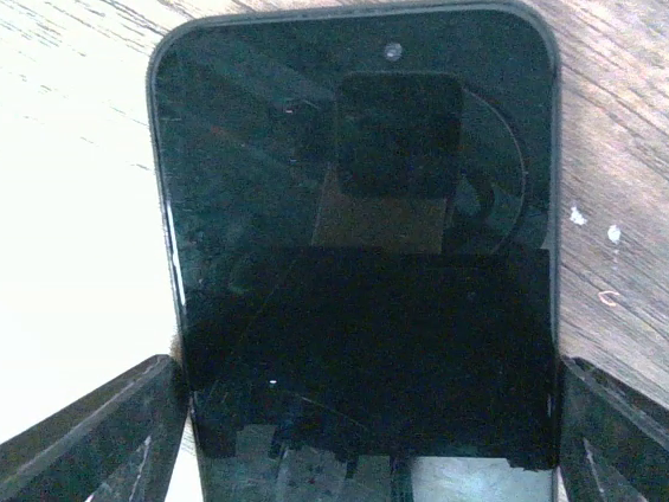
in-hand camera vertical offset from the gripper axis to the phone at (358, 155): up 46 millimetres
gripper advance to level with the phone at (358, 155): 10 millimetres
